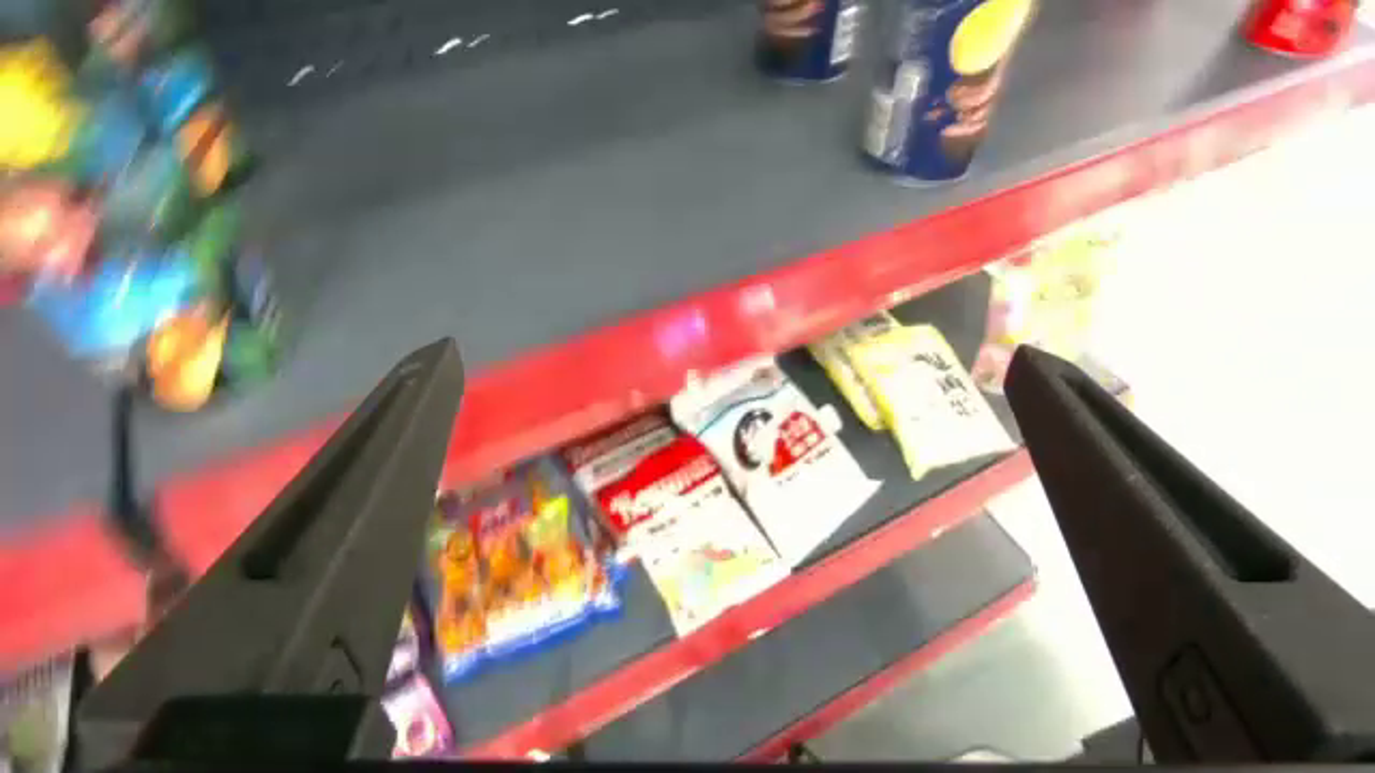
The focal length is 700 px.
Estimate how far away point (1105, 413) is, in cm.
10.6
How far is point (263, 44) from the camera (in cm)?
44.2
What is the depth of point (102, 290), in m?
0.234
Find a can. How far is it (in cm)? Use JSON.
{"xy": [942, 74], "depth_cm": 35.8}
